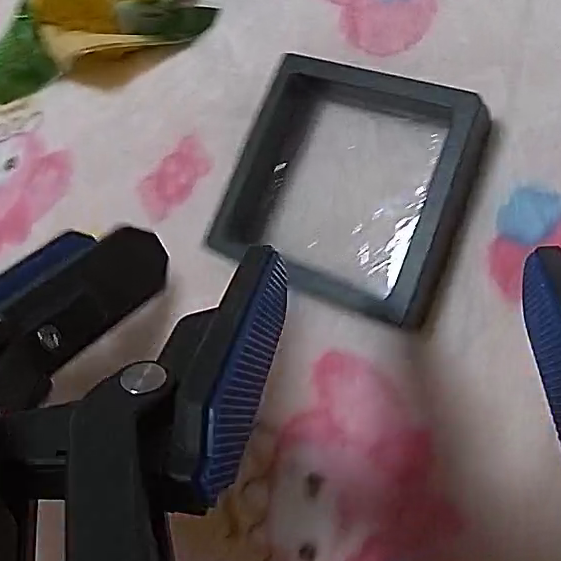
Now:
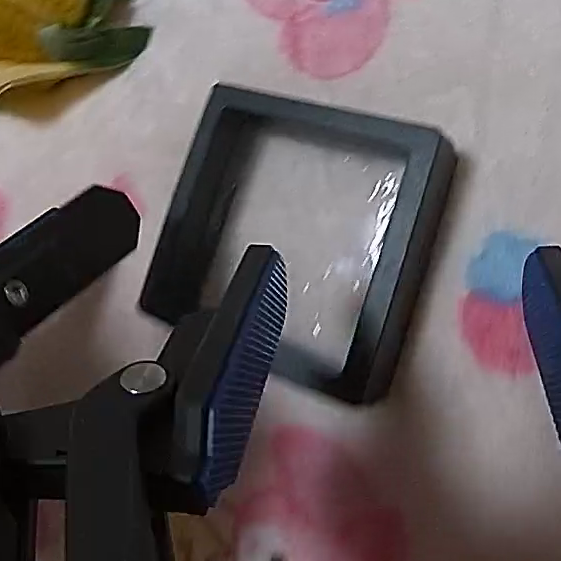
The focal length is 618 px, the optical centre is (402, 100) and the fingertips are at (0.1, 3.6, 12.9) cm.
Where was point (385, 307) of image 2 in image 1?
[427, 245]
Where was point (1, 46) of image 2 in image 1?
[78, 16]
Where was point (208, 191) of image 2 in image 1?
[272, 147]
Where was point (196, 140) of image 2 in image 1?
[266, 101]
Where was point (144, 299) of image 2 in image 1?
[211, 239]
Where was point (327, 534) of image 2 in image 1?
[362, 453]
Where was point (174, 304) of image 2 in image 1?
[239, 242]
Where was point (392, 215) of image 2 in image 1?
[436, 166]
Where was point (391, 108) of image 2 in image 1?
[436, 79]
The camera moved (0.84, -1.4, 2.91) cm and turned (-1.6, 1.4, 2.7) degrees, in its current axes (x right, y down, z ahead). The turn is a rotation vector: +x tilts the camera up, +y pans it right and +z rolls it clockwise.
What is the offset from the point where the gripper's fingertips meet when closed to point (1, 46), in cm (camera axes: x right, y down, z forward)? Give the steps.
Same point in image 1: (78, 16)
Lens distortion: too large to triangulate
Depth by eye ≈ 19.4 cm
Right of the camera ≈ -14.9 cm
Down from the camera ≈ -2.0 cm
From the fingertips = (right, down, depth) - fingertips = (-14.9, -2.0, 19.4) - (0.1, 3.6, 12.9) = (-15.0, -5.6, 6.5) cm
Between the fingers? no
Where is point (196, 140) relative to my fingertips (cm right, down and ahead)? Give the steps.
Same point in image 1: (266, 101)
Lens distortion: too large to triangulate
Depth by eye ≈ 16.5 cm
Right of the camera ≈ -5.7 cm
Down from the camera ≈ 1.1 cm
From the fingertips = (right, down, depth) - fingertips = (-5.7, 1.1, 16.5) - (0.1, 3.6, 12.9) = (-5.8, -2.5, 3.6) cm
Between the fingers? no
